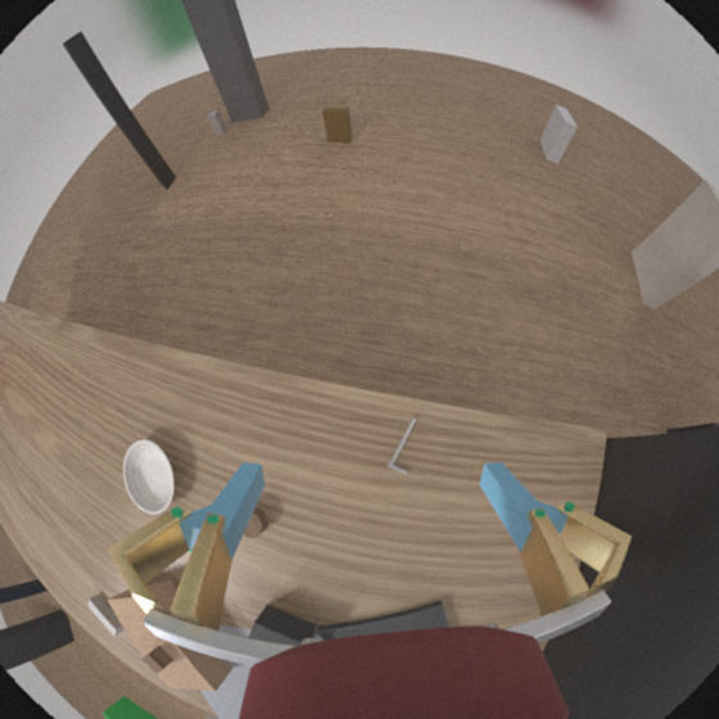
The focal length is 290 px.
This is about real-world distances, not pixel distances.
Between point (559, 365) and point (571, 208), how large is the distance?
1043 mm

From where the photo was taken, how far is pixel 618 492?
390 millimetres

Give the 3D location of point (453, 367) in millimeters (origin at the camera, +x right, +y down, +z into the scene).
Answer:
(361, 32, 1082)

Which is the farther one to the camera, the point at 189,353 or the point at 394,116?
the point at 394,116

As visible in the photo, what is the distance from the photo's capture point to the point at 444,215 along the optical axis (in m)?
1.270

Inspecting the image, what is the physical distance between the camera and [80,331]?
1.217ft

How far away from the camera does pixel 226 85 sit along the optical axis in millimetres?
1308

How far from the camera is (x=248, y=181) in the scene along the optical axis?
4.678 feet

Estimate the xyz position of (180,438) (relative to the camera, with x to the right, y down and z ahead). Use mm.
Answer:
(-226, 100, 313)

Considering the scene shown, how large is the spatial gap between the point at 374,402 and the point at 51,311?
2674 mm

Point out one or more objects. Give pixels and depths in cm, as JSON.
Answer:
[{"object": "bowl", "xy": [148, 476], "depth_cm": 29.8}, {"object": "cylinder", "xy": [256, 524], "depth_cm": 26.5}, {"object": "box", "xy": [281, 627], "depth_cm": 22.0}, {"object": "hex key", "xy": [399, 448], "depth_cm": 29.3}]

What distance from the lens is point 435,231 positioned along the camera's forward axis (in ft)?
4.084

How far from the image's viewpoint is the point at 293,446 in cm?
30.5

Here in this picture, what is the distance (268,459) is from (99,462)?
0.308 m

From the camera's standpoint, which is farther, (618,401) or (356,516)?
(618,401)

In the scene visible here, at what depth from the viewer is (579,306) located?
1.114 meters

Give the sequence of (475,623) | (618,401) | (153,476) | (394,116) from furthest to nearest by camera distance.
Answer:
(394,116) → (618,401) → (153,476) → (475,623)

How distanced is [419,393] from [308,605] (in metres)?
0.874
